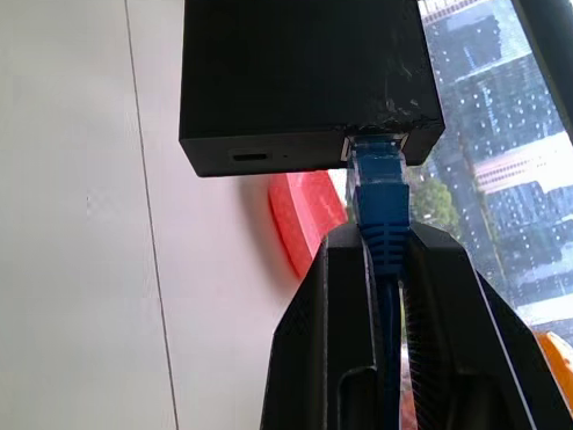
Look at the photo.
From where the picture was taken, the spot at (186, 391) is about 280 millimetres away.
From where the picture was taken, the spot at (272, 85) is about 102 millimetres away.
From where the picture was taken, the spot at (131, 168) is about 286 millimetres away.
